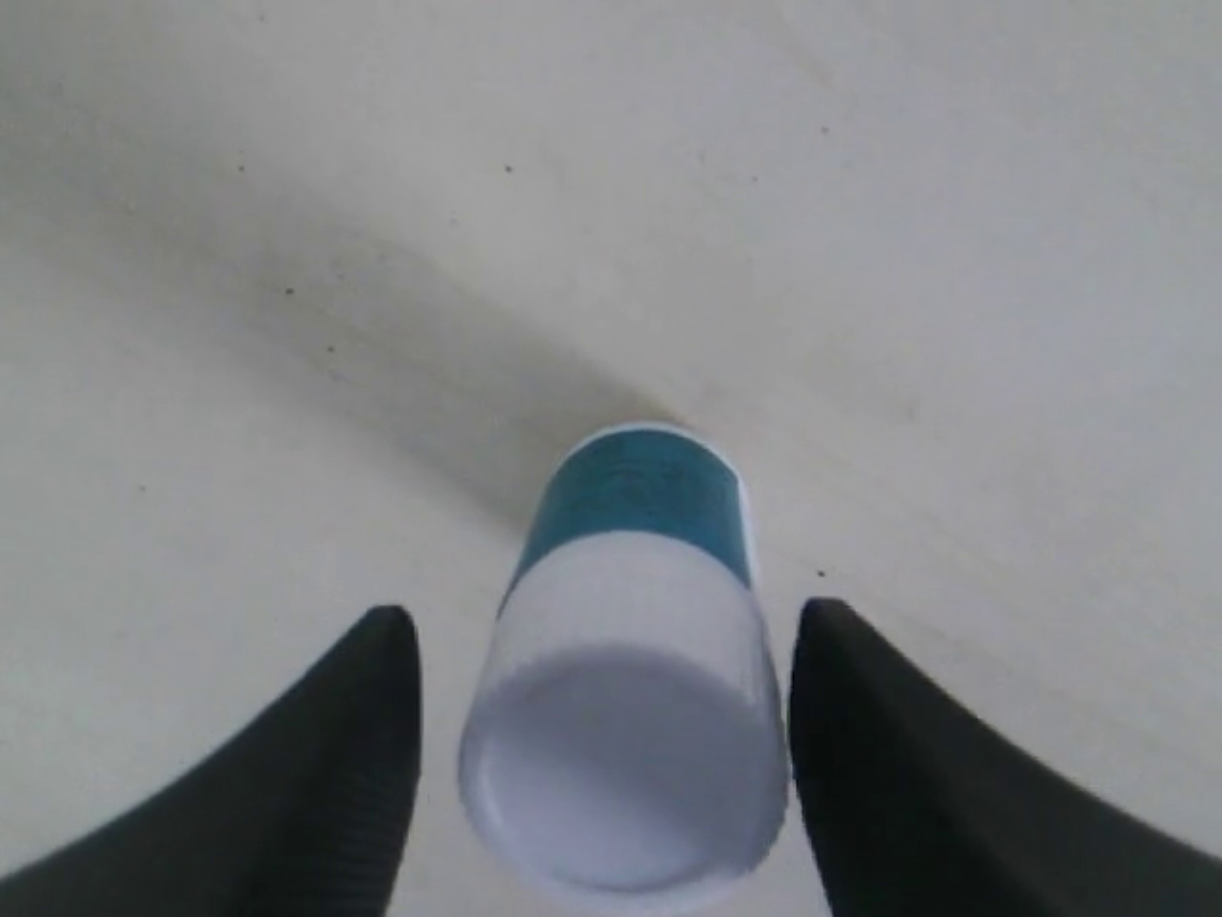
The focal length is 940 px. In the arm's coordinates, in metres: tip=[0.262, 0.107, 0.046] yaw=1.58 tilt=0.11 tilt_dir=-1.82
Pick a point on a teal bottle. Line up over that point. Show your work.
Teal bottle: pixel (636, 574)
Where the gripper would land: (603, 669)
Offset right in the image: about 0.004 m
Offset up in the image: about 0.017 m
Image right, in the arm's axes = (cos(yaw), sin(yaw)) = (cos(1.58), sin(1.58)) = (-0.009, 1.000)
Image up, in the arm's axes = (-sin(yaw), cos(yaw)) = (-1.000, -0.009)
Move = offset right * image right + offset up * image up = 0.004 * (-0.009, 1.000) + 0.017 * (-1.000, -0.009) = (-0.017, 0.004) m
Target = tip + move = (0.262, 0.107) + (-0.017, 0.004) = (0.245, 0.111) m
Length of the move = sqrt((-0.017)^2 + 0.004^2) = 0.017 m
Lined up before moving (within 0.02 m)? 0.017 < 0.02, so yes
